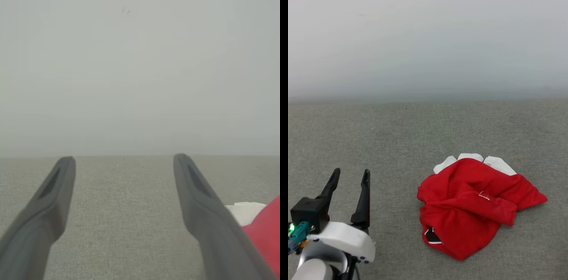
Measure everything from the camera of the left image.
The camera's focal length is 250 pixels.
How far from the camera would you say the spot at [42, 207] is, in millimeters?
76 mm
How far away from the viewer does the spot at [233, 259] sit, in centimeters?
6.1 cm
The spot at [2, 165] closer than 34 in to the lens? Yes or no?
Yes
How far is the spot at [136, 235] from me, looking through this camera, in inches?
11.2 in
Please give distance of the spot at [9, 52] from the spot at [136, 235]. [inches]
17.5 in
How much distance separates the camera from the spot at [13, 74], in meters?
0.518 m
